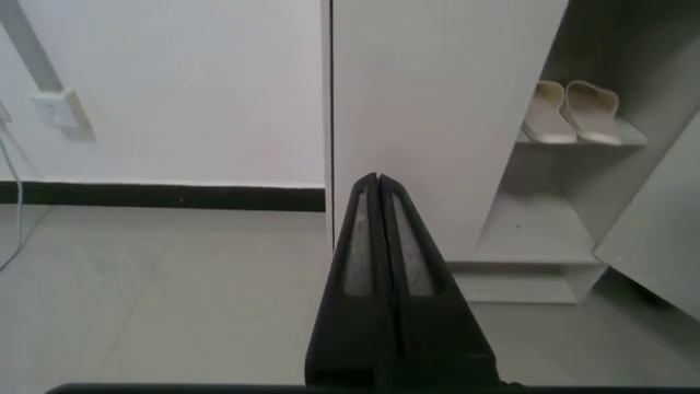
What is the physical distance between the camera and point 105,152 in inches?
31.51

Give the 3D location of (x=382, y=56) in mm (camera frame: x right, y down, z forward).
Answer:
(35, -158, 390)

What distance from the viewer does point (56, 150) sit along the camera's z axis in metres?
0.798

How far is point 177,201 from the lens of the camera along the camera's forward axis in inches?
34.56

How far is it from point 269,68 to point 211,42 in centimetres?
10.9

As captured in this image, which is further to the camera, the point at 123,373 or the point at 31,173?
the point at 31,173

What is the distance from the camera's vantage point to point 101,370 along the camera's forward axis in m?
0.621

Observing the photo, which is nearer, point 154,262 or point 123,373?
point 123,373

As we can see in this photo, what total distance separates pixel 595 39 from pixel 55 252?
1179 millimetres

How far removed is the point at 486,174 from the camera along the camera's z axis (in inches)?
19.93

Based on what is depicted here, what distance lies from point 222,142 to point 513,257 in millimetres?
627

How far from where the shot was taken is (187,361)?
2.075 ft

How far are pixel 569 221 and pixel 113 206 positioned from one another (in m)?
1.036

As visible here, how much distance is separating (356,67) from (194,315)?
1.853 feet

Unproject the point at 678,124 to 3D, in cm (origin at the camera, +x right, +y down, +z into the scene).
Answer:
(45.3, -10.7, 49.2)

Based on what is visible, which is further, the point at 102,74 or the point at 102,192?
the point at 102,192

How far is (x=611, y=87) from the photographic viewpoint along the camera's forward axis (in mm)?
618

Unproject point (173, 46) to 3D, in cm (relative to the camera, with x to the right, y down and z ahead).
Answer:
(-32.0, -28.2, 64.9)

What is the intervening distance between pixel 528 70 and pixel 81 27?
73.1 centimetres

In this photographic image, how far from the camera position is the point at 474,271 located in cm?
75.8

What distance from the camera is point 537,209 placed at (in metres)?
0.724
